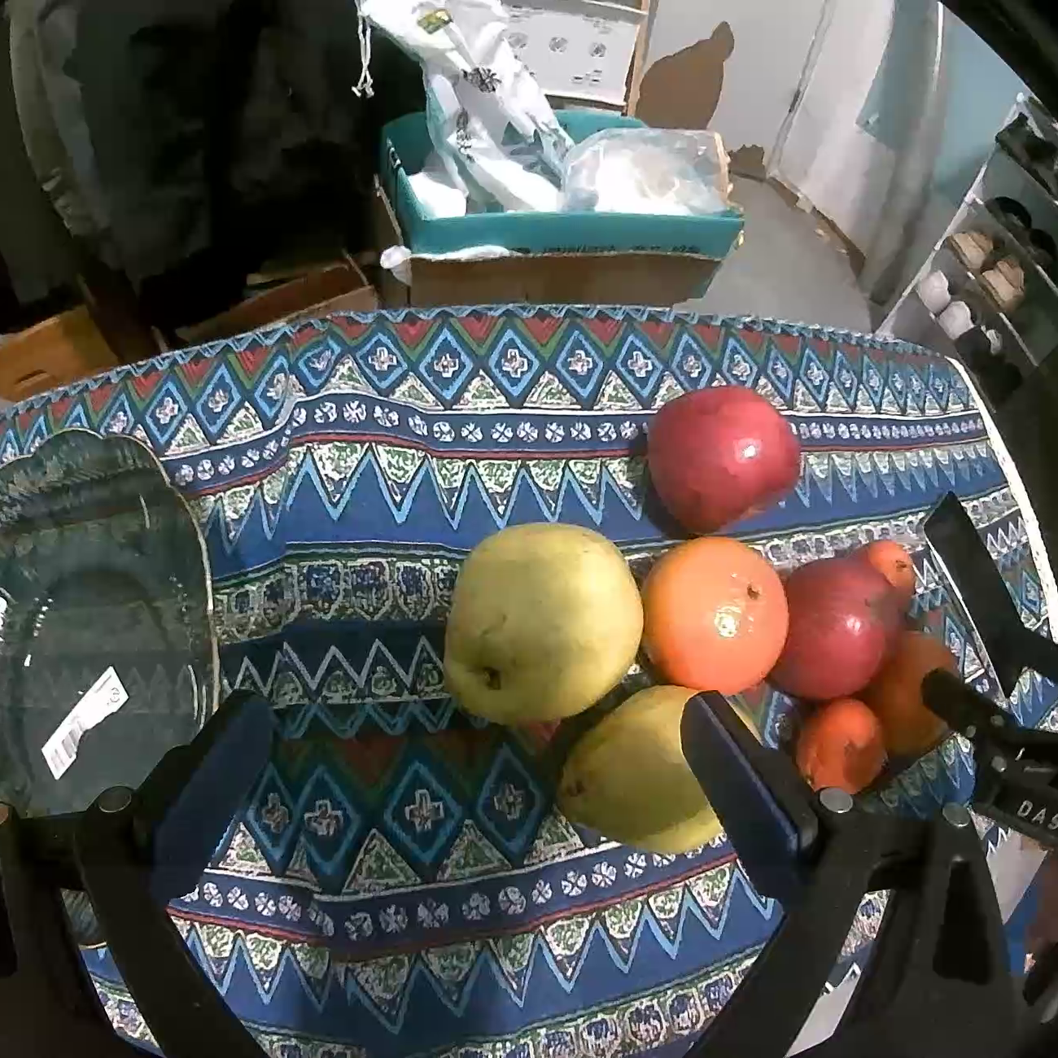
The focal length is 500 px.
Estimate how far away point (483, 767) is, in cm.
17.6
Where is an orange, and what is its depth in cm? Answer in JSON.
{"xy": [714, 601], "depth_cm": 16.8}
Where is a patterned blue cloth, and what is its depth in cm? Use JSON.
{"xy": [402, 894], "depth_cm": 14.5}
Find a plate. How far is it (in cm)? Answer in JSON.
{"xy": [76, 570], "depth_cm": 21.0}
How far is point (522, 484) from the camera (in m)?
0.23
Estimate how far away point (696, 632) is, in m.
0.17
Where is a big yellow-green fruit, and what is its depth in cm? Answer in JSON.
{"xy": [547, 615], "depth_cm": 14.2}
